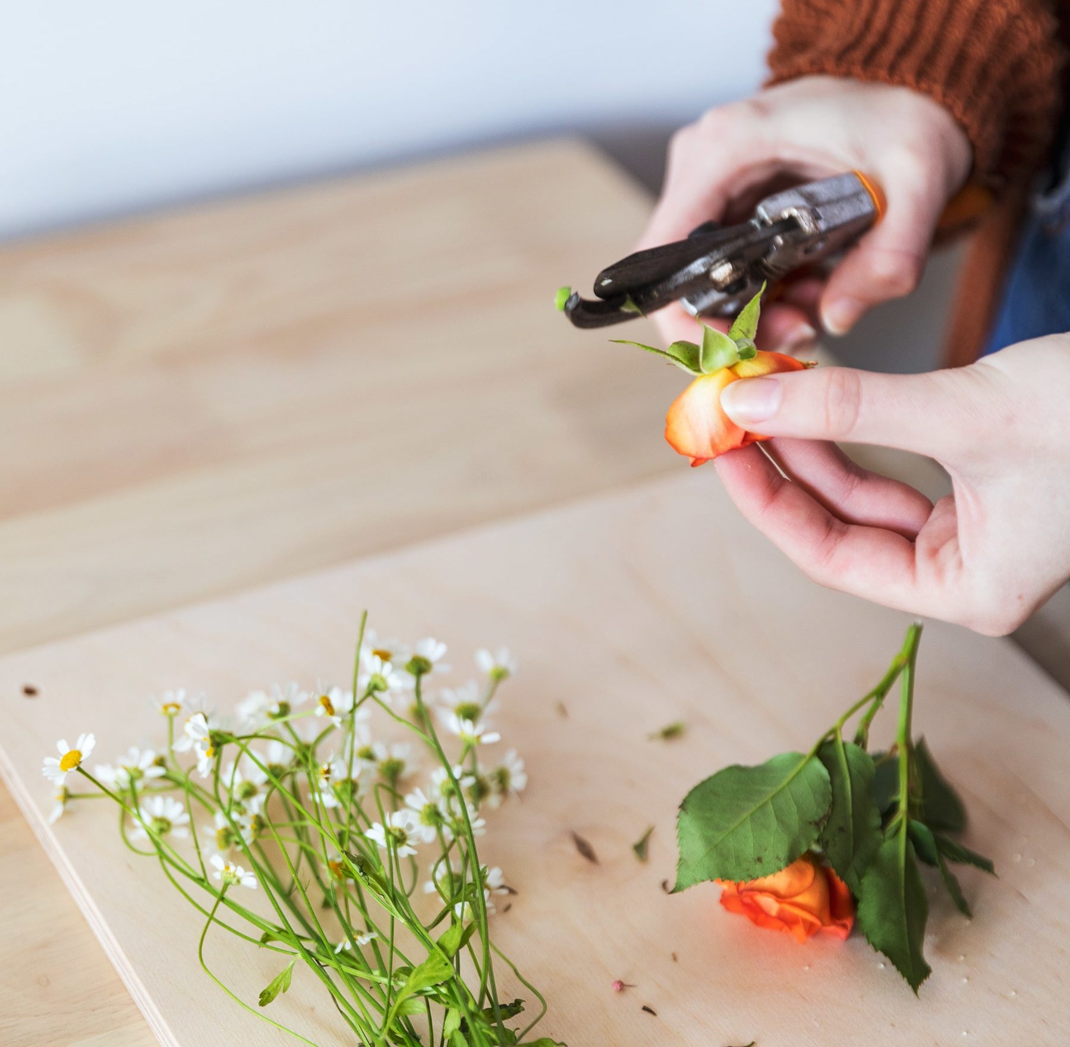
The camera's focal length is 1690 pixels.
Q1. Could you tell me how far apart the pruning shears at <735, 255> and the green flower stem at <906, 727> really are (centimeters)?
A1. 16.8 centimetres.

Q2. What's the plant clipping on table at <834, 832>'s width (centimeters)?
A2. 8.5 centimetres.

Q3. How wide is the green flower stem at <906, 727> from the gripper's point of view (centimeters)?
A3. 0.3 centimetres.

